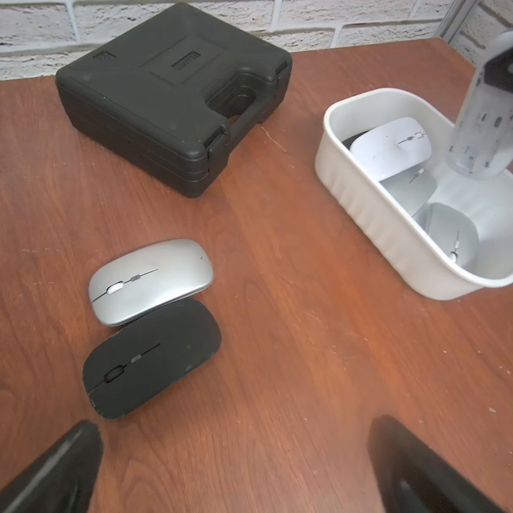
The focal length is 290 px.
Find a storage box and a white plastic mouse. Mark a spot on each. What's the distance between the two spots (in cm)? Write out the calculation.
Storage box: pixel (169, 93), depth ≈ 30.7 cm
White plastic mouse: pixel (394, 146), depth ≈ 33.8 cm
Gap across the image ≈ 26.1 cm
Depth gap = 33.8 - 30.7 = 3.1 cm
Distance = √(gap across the image² + depth gap²) = √(26.1² + 3.1²) = 26.3 cm
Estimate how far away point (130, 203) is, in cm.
31.7
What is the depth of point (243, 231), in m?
0.32
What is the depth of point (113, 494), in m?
0.20
